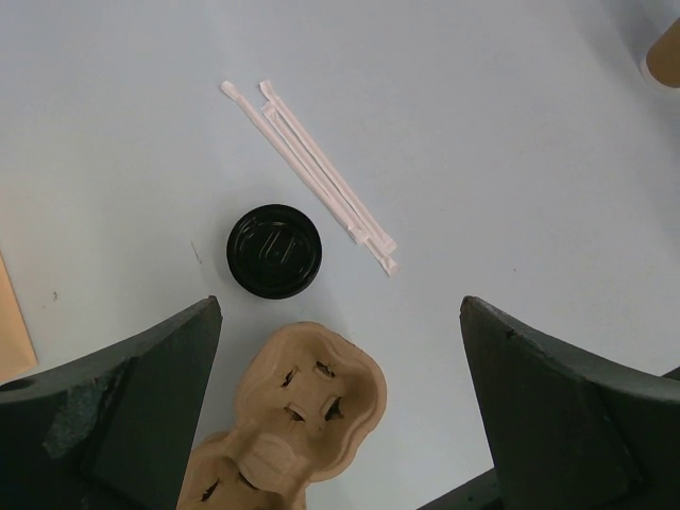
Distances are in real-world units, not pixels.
Give an estimate of the distance between point (48, 259) and point (270, 73). 30.5 cm
Where in the image can you see a carrier tray? (287, 425)
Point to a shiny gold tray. not in the image
